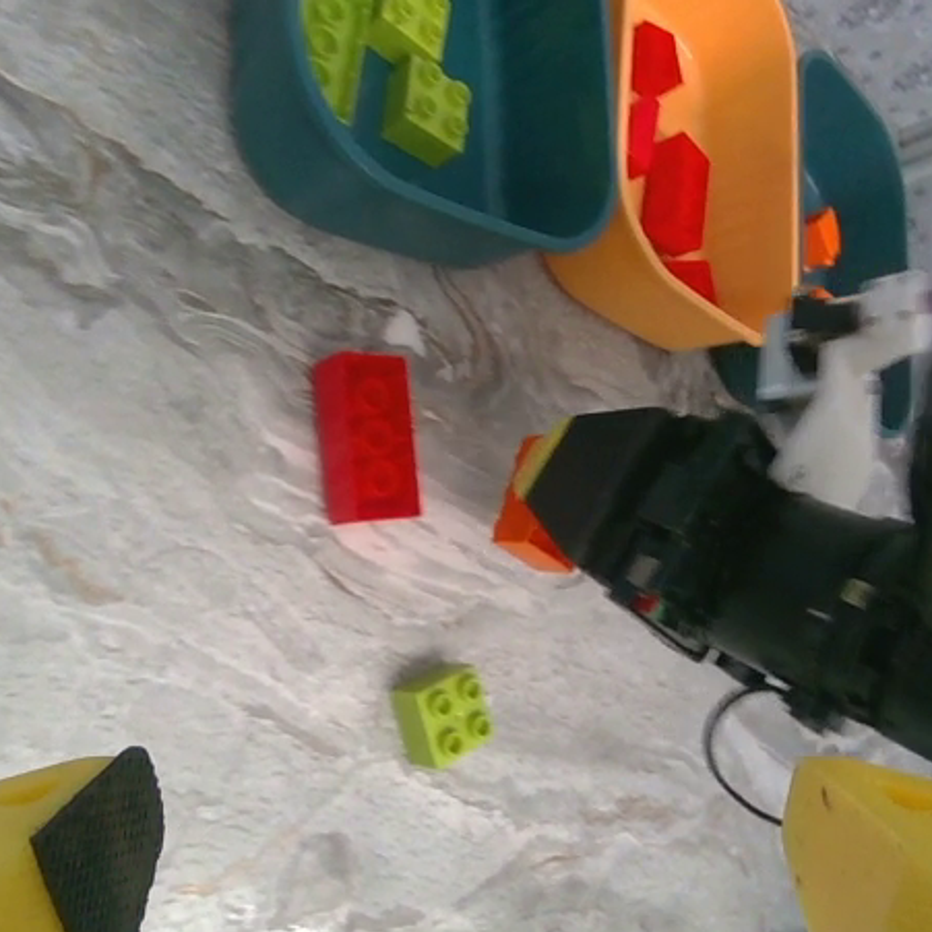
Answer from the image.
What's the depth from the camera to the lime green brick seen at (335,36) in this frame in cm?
32.3 cm
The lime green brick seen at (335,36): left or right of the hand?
left
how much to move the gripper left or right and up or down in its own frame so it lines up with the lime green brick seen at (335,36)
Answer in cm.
left by 5.2 cm / up by 10.0 cm
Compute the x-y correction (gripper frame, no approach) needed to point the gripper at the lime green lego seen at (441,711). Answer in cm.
left by 0.9 cm / down by 14.1 cm
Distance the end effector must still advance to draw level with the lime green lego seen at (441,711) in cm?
18.1 cm
